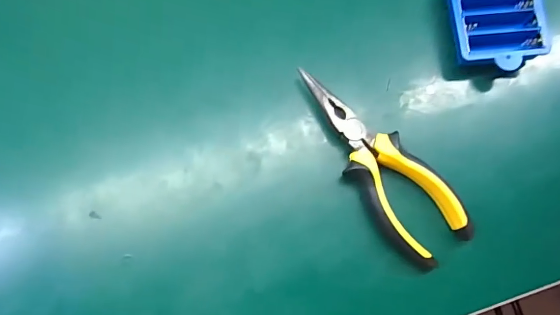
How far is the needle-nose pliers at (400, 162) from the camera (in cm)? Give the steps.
Edge pixels: (298, 71), (467, 240)
Real span parallel to the image plane ≈ 16.2 cm
Apparent span = √((467 - 298)² + (240 - 71)²) = 239 px
Focal length ≈ 380 px
Distance = focal length · real span / apparent span = 380 · 16.2 / 239 = 25.8 cm
